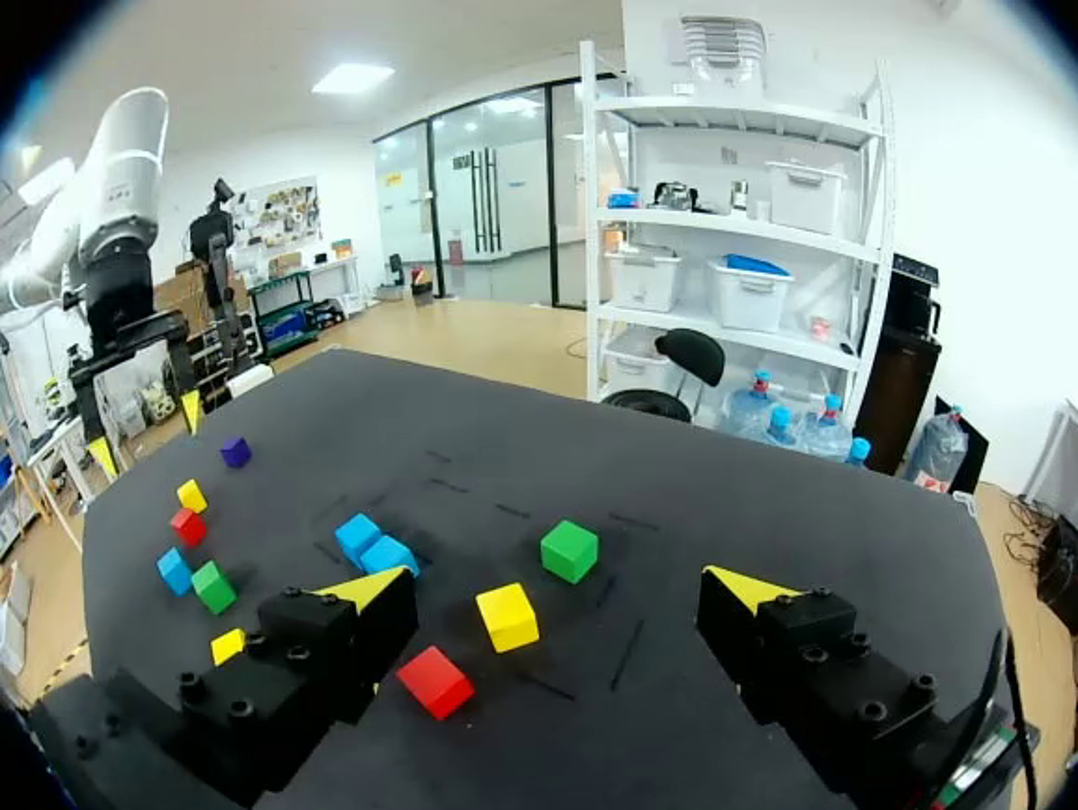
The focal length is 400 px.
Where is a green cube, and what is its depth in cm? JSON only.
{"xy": [569, 551], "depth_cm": 26.4}
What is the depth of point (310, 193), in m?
2.941
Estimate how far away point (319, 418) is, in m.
0.488
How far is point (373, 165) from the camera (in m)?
3.420
